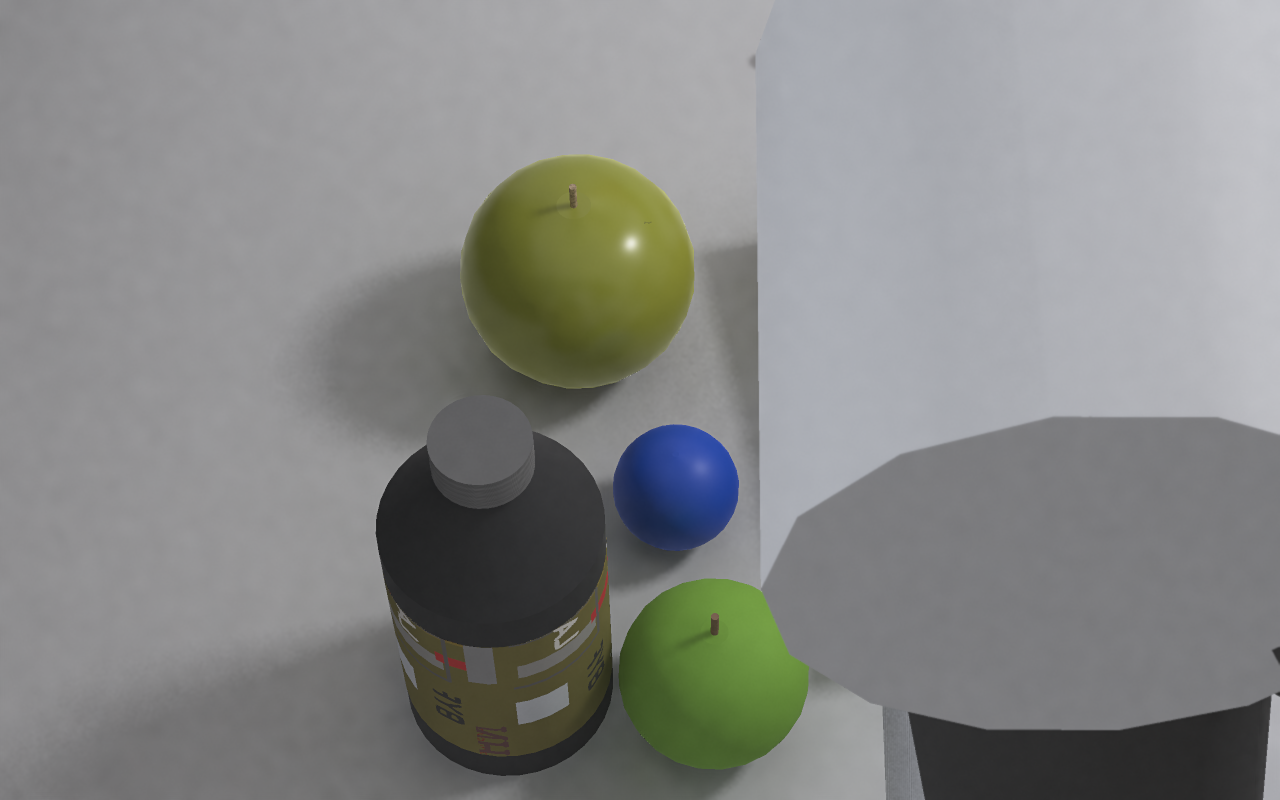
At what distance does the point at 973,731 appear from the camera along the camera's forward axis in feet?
1.682

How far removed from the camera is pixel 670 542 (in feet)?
2.715

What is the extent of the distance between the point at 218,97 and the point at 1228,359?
65.3 centimetres

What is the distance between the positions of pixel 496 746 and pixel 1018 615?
39.2 centimetres

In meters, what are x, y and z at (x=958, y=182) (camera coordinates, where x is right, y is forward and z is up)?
(0.051, 0.396, 0.035)

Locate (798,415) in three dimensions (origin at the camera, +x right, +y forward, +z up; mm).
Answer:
(26, 401, -3)

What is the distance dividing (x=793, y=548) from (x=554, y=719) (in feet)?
1.283

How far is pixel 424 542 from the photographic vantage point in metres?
0.715

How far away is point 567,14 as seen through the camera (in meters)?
0.985

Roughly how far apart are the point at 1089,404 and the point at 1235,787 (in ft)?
0.696

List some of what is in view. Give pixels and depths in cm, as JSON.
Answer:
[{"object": "bottle", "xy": [498, 590], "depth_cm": 71.3}]

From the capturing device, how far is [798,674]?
2.551ft

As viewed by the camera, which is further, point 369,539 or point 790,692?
point 369,539

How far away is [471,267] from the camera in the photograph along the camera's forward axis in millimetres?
849

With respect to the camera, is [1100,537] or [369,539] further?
[369,539]

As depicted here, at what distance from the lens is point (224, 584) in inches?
33.28

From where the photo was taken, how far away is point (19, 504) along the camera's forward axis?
86.4 cm

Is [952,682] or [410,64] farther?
[410,64]
